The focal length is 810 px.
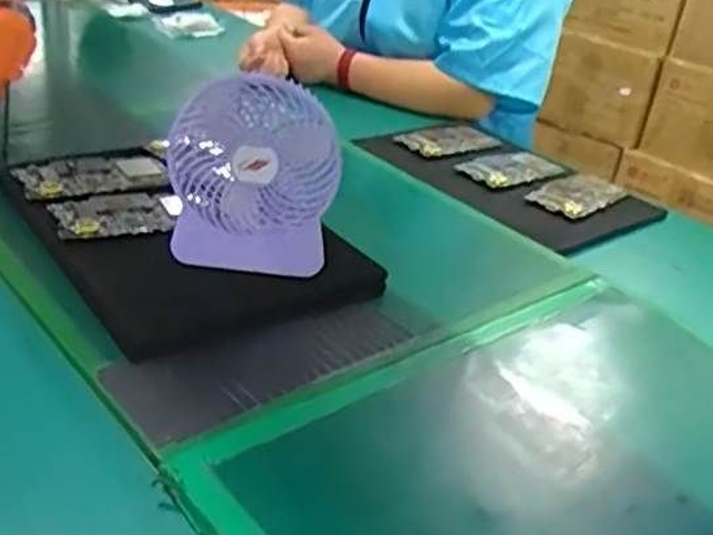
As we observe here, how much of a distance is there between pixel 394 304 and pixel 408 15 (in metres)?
0.588

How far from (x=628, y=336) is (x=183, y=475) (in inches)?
17.51

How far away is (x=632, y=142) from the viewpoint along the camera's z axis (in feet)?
5.219

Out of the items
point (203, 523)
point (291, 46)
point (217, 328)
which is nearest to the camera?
point (203, 523)

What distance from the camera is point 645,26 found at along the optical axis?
1521 millimetres

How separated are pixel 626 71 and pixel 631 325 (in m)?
0.937

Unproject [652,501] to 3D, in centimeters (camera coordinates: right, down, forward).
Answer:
(20.3, 16.1, 57.0)

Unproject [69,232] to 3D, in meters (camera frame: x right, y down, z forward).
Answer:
(-0.261, -0.031, 0.725)

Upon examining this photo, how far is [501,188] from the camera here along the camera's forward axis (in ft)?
3.255

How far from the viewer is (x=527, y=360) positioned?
2.253ft

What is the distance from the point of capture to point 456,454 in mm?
566

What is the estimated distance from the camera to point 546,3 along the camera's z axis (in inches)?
45.70

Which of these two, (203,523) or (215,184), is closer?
(203,523)

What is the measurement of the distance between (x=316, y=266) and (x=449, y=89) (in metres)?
0.592

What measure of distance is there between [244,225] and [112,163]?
0.240m

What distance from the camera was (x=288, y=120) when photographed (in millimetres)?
656

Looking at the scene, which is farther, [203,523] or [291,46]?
[291,46]

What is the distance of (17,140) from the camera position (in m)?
1.025

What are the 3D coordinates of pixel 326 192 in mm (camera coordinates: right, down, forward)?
(-25, -63, 681)

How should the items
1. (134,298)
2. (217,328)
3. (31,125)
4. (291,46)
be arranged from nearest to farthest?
(217,328) < (134,298) < (31,125) < (291,46)

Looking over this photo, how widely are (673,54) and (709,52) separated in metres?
0.070

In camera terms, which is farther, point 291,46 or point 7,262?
point 291,46

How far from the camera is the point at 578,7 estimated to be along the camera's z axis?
1.543 meters
